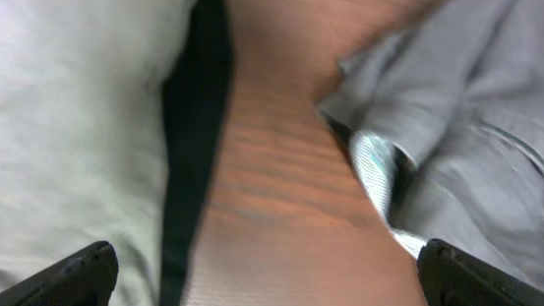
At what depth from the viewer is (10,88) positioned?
0.612 ft

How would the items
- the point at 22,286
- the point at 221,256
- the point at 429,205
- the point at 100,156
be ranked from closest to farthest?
the point at 22,286 < the point at 100,156 < the point at 429,205 < the point at 221,256

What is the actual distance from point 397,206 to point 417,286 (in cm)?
9.8

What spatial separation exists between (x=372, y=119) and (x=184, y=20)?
0.463 ft

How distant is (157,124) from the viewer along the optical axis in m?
0.203

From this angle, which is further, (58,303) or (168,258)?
(168,258)

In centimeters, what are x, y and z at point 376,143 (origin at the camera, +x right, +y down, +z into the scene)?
(6.5, -0.6, 20.1)

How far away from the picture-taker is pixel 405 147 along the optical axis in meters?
0.199

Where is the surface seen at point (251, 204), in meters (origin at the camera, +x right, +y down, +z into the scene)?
(-0.015, 0.038, 0.238)

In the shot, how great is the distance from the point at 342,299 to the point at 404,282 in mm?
56

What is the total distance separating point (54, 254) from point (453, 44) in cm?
30.0

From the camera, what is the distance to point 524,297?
0.202 ft

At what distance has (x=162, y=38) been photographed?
0.200 m

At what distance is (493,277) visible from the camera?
69 millimetres

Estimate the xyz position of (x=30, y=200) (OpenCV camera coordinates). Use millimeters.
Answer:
(-137, 27, 179)

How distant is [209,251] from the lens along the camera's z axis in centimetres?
22.8

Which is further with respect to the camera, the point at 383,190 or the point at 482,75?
the point at 482,75

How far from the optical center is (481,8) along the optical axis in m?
0.256

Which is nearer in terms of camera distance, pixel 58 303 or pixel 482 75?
pixel 58 303

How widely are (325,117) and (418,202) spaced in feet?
0.308

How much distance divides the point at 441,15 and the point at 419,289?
0.731 feet

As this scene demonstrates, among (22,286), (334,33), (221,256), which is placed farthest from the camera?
(334,33)

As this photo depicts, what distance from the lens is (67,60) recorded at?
19.2 centimetres
